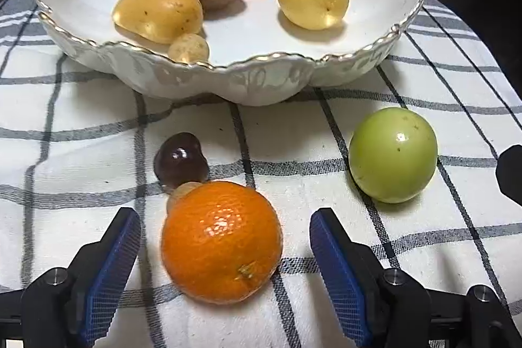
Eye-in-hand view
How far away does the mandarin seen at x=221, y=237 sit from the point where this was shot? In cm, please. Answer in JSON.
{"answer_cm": 10.2}

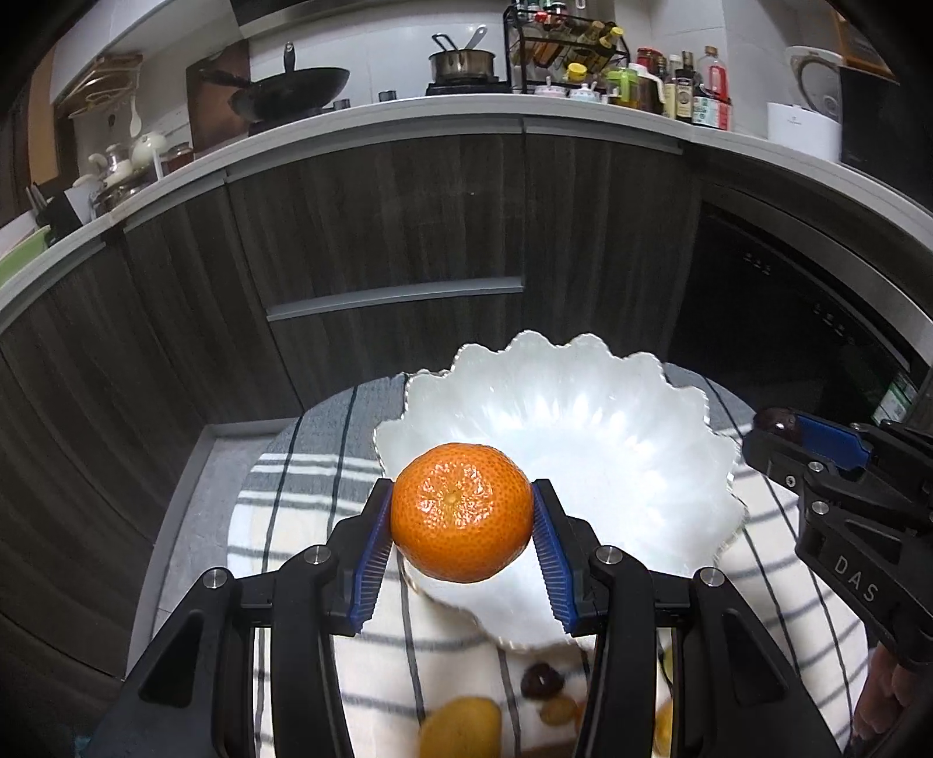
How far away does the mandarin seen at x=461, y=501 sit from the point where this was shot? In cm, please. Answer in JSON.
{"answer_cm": 9.5}

